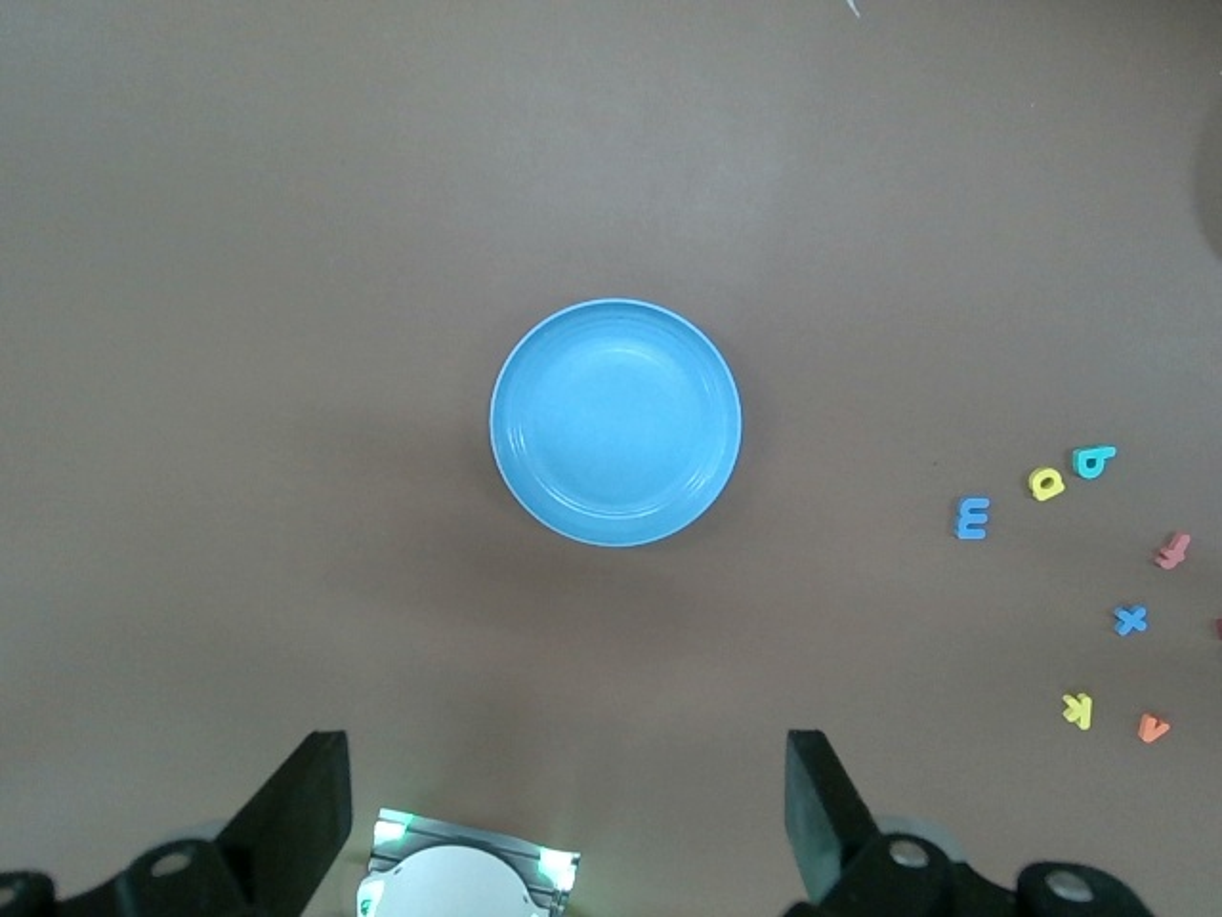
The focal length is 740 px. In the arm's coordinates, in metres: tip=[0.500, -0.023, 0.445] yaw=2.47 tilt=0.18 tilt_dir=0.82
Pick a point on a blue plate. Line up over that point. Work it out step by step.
Blue plate: at (617, 415)
Spot straight below the gripper: (610, 397)
Gap right in the picture ≈ 0.005 m
Gap up in the picture ≈ -0.014 m
Picture right, in the arm's axes = (cos(yaw), sin(yaw)) = (cos(2.47), sin(2.47)) = (-0.783, 0.622)
Picture up, in the arm's axes = (-sin(yaw), cos(yaw)) = (-0.622, -0.783)
Move = gap right × picture right + gap up × picture up = 0.005 × (-0.783, 0.622) + (-0.014) × (-0.622, -0.783) = (0.005, 0.014) m
New position = tip + move = (0.500, -0.023) + (0.005, 0.014) = (0.505, -0.009) m
Distance to move = √(0.005² + 0.014²) = 0.015 m
Lined up before moving (within 0.02 m)? 0.015 < 0.02, so yes
